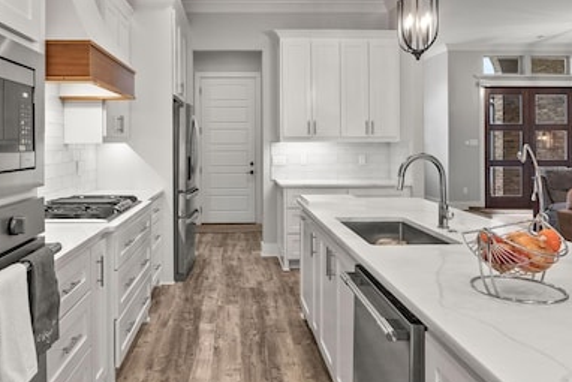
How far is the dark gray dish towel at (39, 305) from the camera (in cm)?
133.9
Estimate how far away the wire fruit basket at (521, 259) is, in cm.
117.8
